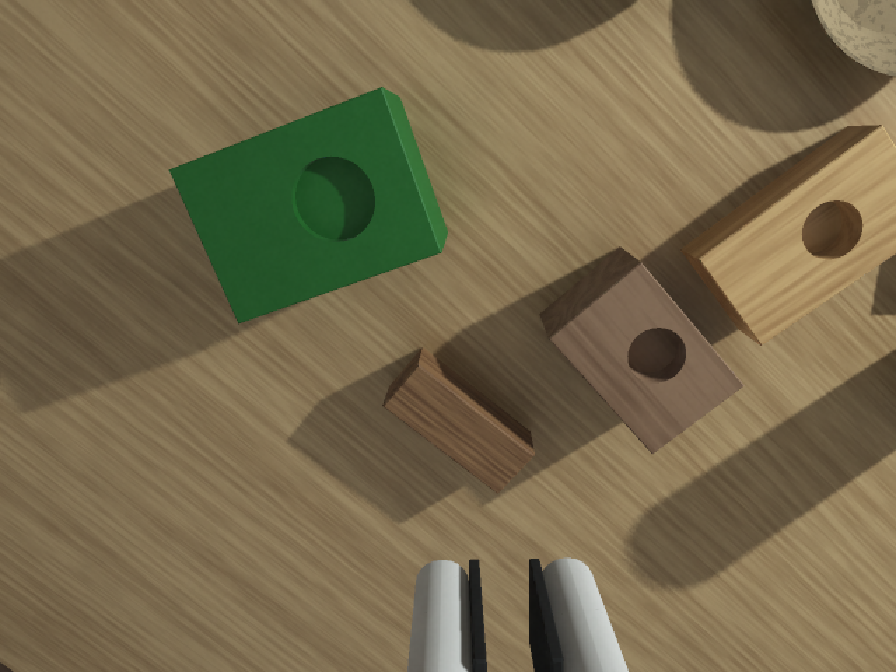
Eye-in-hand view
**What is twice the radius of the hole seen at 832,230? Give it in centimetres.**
2.2 centimetres

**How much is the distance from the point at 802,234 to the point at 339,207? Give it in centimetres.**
18.4 centimetres

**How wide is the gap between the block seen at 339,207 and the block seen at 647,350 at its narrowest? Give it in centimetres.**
5.3 centimetres

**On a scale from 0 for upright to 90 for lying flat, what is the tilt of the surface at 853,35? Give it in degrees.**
48 degrees

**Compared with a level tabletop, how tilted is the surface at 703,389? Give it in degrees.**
0 degrees

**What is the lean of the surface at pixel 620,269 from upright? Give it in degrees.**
1 degree

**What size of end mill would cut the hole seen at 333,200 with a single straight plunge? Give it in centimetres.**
2.9 centimetres

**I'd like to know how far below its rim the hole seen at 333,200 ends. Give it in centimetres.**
0.5 centimetres

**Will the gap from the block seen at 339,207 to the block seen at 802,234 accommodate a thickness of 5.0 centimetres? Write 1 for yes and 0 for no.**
1

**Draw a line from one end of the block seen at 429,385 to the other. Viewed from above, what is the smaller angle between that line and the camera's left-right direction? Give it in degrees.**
39 degrees

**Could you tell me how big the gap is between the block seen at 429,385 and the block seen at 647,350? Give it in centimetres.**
3.9 centimetres

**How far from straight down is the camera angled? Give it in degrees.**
16 degrees

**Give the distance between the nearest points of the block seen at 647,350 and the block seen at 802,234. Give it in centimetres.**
1.5 centimetres

